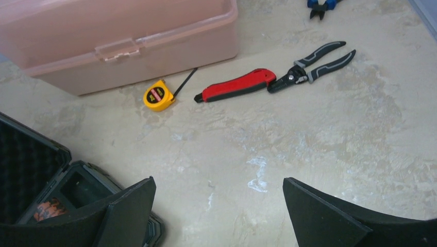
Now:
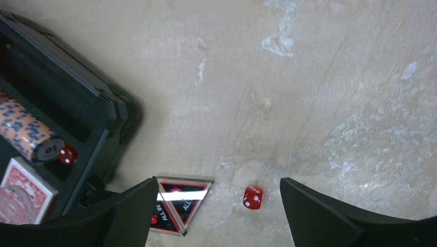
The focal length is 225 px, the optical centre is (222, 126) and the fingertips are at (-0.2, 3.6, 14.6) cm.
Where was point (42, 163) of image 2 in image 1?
out of view
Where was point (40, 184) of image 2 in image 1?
out of view
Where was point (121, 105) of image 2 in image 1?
[157, 225]
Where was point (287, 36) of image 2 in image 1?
[262, 180]
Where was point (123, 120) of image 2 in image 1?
[157, 237]
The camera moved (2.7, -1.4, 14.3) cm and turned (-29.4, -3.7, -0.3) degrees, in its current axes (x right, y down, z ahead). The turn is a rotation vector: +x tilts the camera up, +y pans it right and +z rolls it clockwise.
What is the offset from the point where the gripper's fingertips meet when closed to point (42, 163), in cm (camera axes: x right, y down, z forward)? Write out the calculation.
Same point in image 1: out of view, so can't triangulate
Depth by eye ~ 23.6 cm
Right of the camera ~ -19.2 cm
Down from the camera ~ 4.0 cm
From the fingertips = (right, down, depth) - fingertips = (-19.2, 4.0, 23.6) - (-0.2, 3.6, 14.6) = (-19.0, 0.4, 9.0) cm
If I closed now, would that point be between the fingertips? no
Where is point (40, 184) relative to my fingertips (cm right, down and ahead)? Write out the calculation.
Same point in image 1: out of view, so can't triangulate
Depth by eye ~ 23.4 cm
Right of the camera ~ -19.2 cm
Down from the camera ~ 6.2 cm
From the fingertips = (right, down, depth) - fingertips = (-19.2, 6.2, 23.4) - (-0.2, 3.6, 14.6) = (-19.0, 2.6, 8.8) cm
If I closed now, would that point be between the fingertips? no
